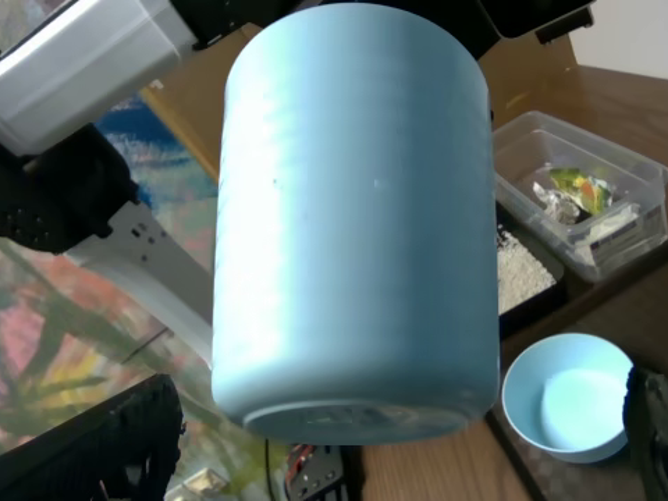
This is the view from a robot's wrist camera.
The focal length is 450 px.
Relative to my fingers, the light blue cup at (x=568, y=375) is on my right.
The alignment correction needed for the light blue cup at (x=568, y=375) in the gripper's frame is 7 in to the right and 9 in down.
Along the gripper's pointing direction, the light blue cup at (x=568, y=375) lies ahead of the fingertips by 11 in.
